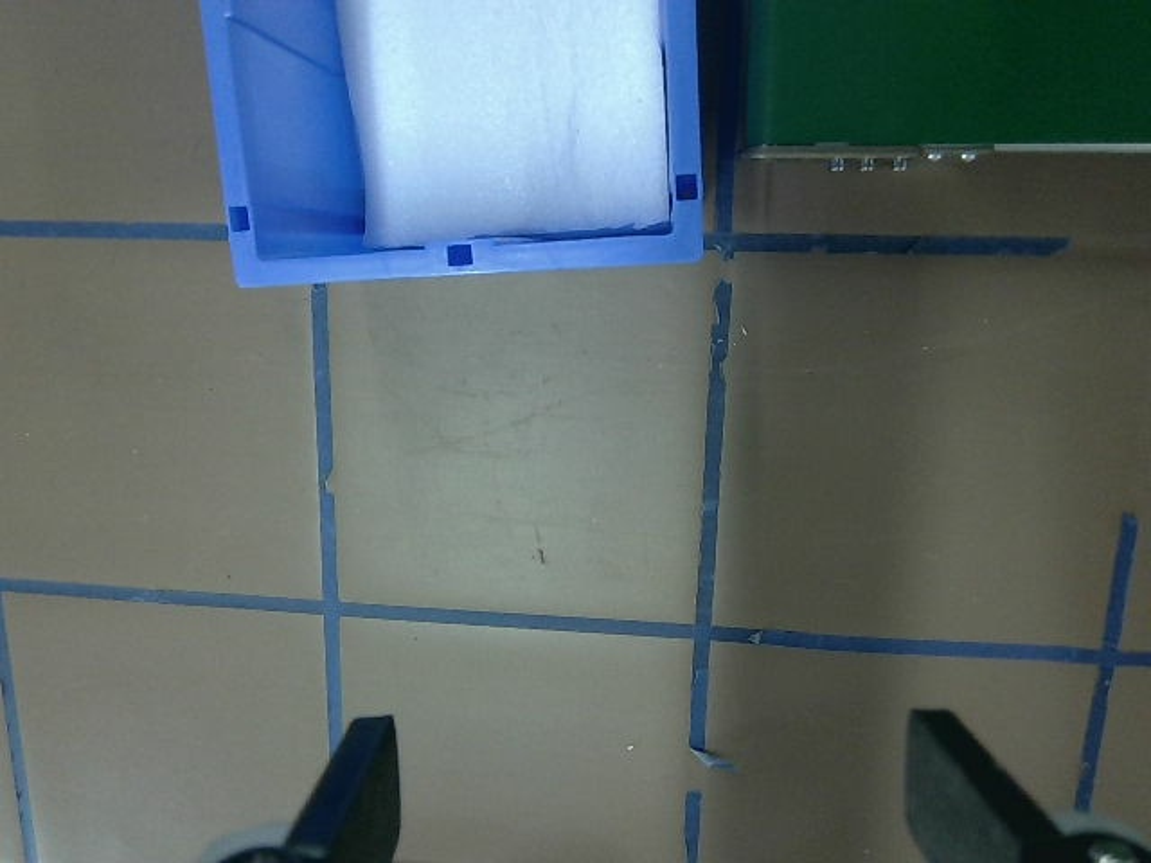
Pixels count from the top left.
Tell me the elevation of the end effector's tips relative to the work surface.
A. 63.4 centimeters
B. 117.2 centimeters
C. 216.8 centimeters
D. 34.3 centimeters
D

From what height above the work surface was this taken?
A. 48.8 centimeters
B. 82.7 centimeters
A

